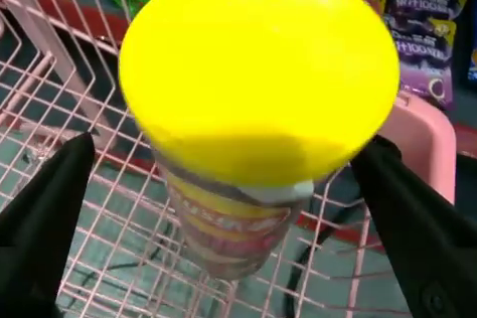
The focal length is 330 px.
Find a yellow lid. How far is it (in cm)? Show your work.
Location: (258, 58)
Opposite edges: (120, 80), (398, 80)
Size in the image = 398 - 120 = 278 px
Physical size ~ 6.4 cm
Distance = focal length * physical size / size in the image = 330 * 6.4 / 278 = 7.6 cm
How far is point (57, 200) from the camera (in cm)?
9.3
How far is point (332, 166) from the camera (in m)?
0.069
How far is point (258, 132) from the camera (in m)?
0.068
